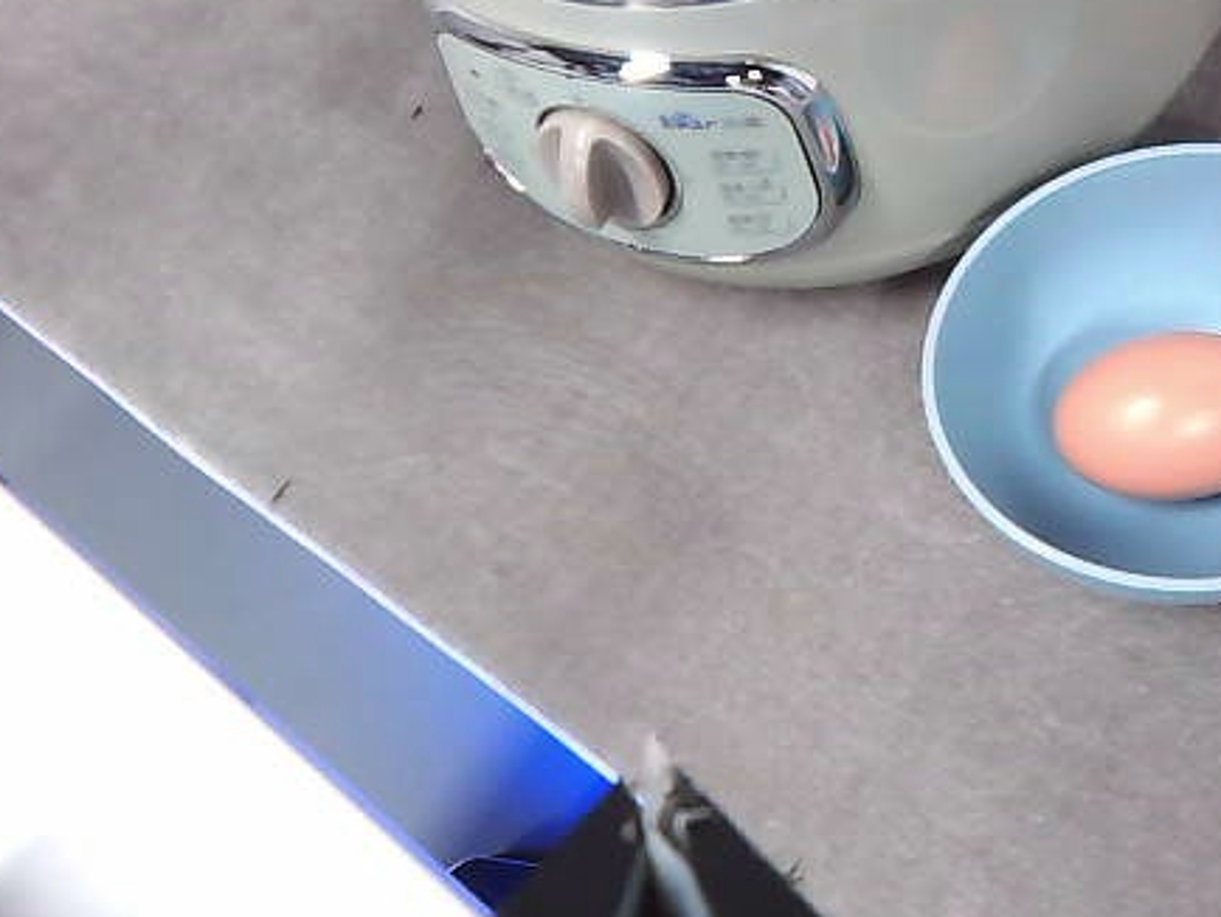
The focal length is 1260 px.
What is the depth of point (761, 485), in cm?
38.7
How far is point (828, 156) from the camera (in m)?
0.314
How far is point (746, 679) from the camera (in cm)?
36.6
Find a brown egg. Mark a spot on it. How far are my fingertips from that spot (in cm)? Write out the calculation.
Where the fingertips would meet: at (654, 806), depth ≈ 13.4 cm
Brown egg: at (1174, 414), depth ≈ 32.1 cm
Forward = object depth - fingertip depth = 32.1 - 13.4 = 18.7 cm
Right of the fingertips ≈ 13.1 cm
Down from the fingertips ≈ -6.3 cm
Straight-line distance = √(forward² + right² + down²) = √(18.7² + 13.1² + (-6.3)²) = 23.7 cm
